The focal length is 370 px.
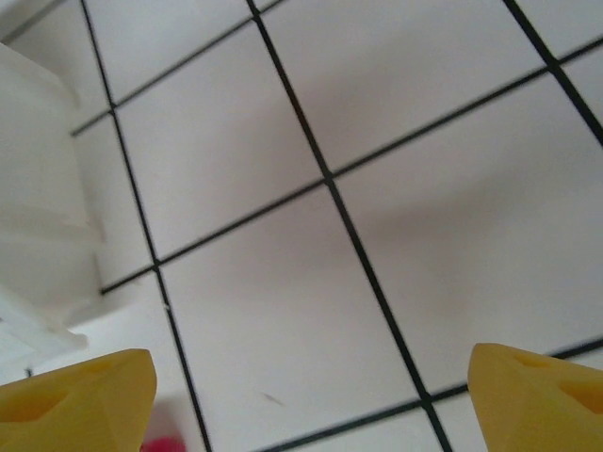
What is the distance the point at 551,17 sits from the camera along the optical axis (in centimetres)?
14.9

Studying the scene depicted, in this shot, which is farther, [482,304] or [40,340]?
[40,340]

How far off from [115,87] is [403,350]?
215 millimetres

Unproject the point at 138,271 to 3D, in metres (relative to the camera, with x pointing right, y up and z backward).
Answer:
(-0.086, -0.022, -0.196)

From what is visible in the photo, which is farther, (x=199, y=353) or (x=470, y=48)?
(x=199, y=353)

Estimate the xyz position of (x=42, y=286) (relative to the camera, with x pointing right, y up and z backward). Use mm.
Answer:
(-117, -26, -167)

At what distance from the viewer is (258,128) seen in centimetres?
18.5

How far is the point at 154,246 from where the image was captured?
0.639 ft

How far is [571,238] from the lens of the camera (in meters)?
0.136

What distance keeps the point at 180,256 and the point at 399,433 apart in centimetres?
12.8

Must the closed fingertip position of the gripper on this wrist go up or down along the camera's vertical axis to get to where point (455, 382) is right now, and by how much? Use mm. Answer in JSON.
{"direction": "down", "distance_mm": 24}

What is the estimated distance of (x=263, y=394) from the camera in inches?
6.49

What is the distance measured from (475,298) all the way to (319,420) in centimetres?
8.1

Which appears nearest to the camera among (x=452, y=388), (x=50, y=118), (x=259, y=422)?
(x=452, y=388)

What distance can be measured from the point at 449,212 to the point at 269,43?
12.3cm

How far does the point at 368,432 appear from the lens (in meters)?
0.149

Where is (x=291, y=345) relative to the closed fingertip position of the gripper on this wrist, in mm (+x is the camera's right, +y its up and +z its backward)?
(-6, -16, -71)

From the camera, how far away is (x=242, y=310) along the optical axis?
0.174 metres

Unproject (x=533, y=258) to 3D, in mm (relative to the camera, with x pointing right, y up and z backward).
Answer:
(88, -11, -139)

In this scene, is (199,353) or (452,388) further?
(199,353)

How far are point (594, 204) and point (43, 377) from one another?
0.574ft

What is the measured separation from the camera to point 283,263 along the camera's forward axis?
0.560 feet

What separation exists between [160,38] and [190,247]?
0.126 m

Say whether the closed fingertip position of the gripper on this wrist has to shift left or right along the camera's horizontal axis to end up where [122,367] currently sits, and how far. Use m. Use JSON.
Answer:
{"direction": "left", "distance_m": 0.040}

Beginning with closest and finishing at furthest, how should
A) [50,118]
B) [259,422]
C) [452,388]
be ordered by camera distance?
[452,388]
[259,422]
[50,118]

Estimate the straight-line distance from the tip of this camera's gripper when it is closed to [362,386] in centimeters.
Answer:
7.0

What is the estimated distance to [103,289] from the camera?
0.661ft
